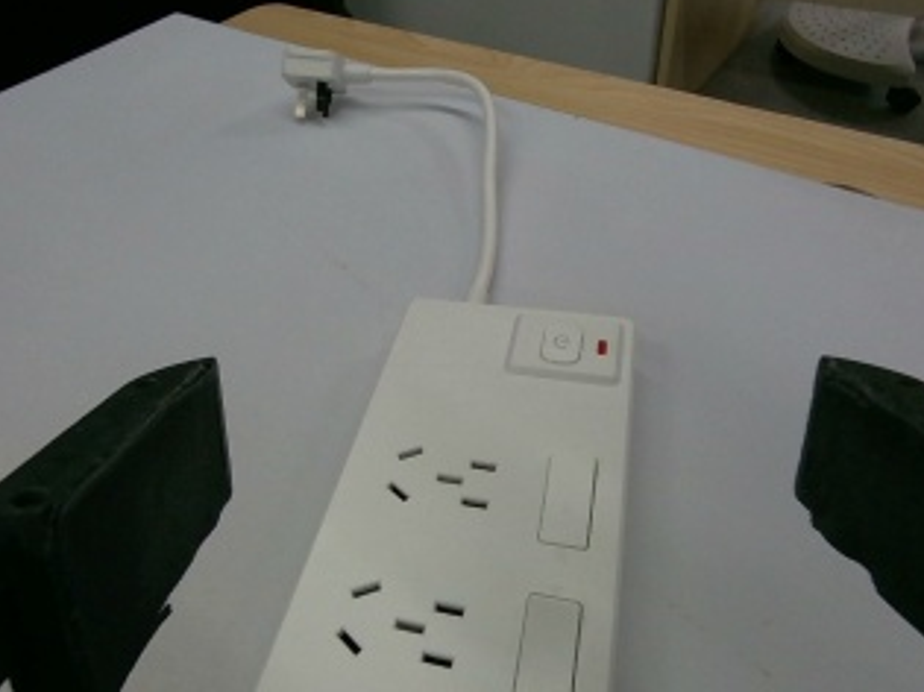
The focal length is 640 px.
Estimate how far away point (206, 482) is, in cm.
8.4
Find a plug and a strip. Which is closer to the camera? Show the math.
Plug: pixel (312, 74), depth ≈ 38.3 cm
Strip: pixel (467, 488), depth ≈ 18.9 cm
Comparison: 18.9 < 38.3
Closer to the camera: strip
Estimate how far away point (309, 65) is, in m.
0.38
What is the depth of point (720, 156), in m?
0.34
